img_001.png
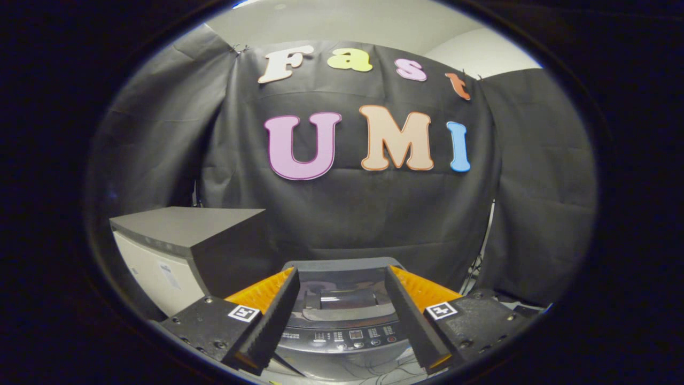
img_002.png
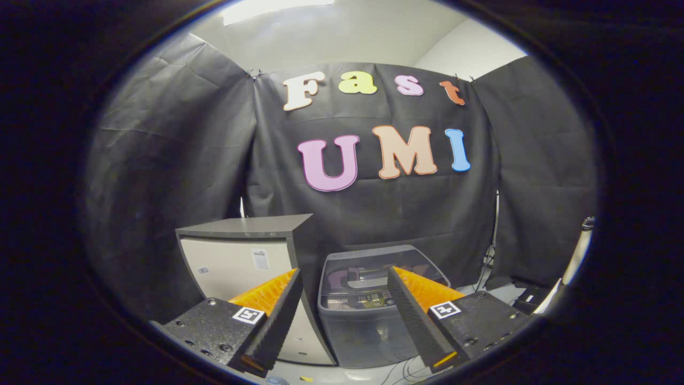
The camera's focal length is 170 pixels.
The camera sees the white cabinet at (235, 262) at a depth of 343 mm.
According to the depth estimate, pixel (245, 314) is 55 mm from the camera.
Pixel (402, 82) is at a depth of 818 mm.
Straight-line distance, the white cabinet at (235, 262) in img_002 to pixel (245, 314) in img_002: 381 mm.
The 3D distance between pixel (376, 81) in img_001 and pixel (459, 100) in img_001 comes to 498 mm.
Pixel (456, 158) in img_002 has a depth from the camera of 857 mm.
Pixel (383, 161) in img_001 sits 649 mm from the camera.
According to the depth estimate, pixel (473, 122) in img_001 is 690 mm from the camera.
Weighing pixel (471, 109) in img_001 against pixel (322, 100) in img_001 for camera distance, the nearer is pixel (322, 100) in img_001.
